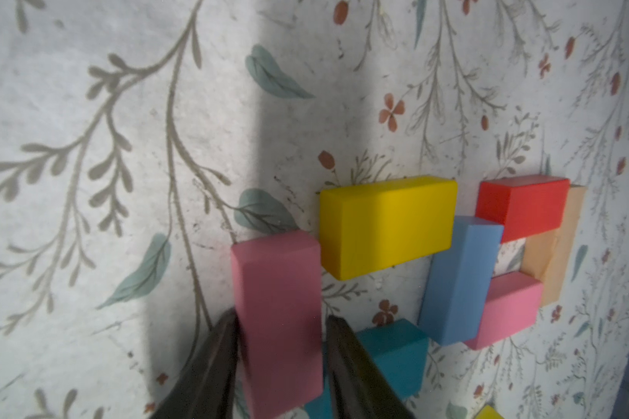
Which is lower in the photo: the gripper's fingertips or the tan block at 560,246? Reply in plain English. The gripper's fingertips are lower in the photo.
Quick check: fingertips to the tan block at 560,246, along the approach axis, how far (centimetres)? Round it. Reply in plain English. Only counting the approach direction, the tan block at 560,246 is forward of the fingertip plane by 7cm.
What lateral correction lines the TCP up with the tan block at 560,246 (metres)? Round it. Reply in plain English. The lateral offset of the tan block at 560,246 from the gripper fingertips is 0.18m to the right.
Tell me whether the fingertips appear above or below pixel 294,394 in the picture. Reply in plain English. In the picture, the fingertips are above pixel 294,394.
